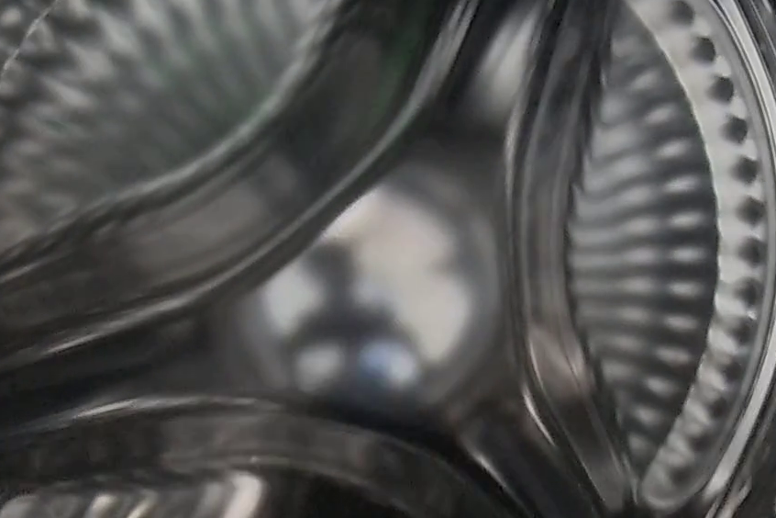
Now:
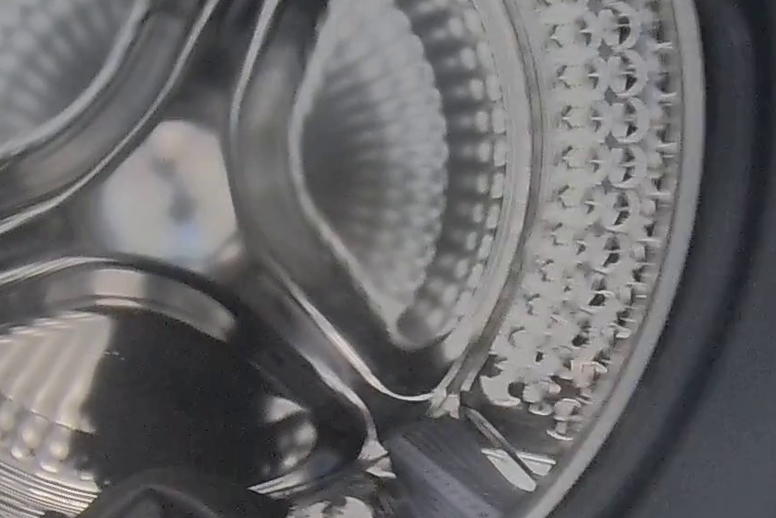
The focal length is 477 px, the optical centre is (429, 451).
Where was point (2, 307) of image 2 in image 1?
[103, 451]
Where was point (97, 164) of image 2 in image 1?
[263, 244]
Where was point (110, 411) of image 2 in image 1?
out of view
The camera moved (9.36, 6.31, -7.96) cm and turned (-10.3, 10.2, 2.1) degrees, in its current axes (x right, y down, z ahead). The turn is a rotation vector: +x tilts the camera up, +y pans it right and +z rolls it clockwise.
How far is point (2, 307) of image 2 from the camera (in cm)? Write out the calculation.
Same point in image 1: (103, 451)
Lens distortion: too large to triangulate
Estimated depth ≈ 22.9 cm
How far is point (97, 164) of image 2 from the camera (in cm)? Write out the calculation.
Same point in image 1: (263, 244)
Lens distortion: too large to triangulate
Estimated depth ≈ 20.1 cm
